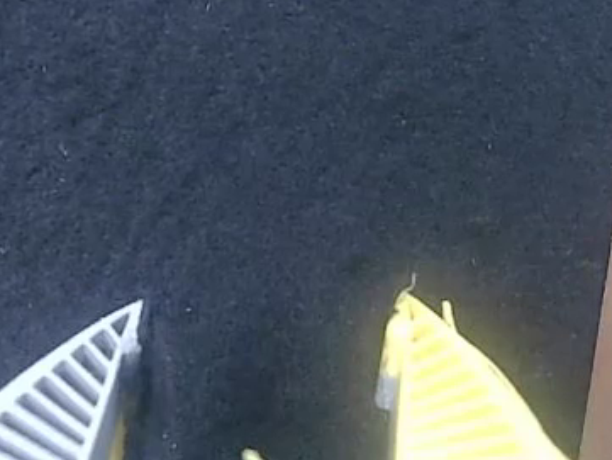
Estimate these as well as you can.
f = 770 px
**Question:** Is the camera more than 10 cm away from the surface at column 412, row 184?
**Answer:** yes

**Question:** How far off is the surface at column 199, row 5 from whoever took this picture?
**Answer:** around 21.8 cm

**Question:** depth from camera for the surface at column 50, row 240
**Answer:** around 18.1 cm

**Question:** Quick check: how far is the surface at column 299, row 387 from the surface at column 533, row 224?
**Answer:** around 8.1 cm

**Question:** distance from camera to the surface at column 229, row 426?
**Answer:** around 17.5 cm

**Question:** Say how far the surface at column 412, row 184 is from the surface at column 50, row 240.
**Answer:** around 9.6 cm

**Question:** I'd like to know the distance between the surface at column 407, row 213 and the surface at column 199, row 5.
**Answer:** around 8.3 cm

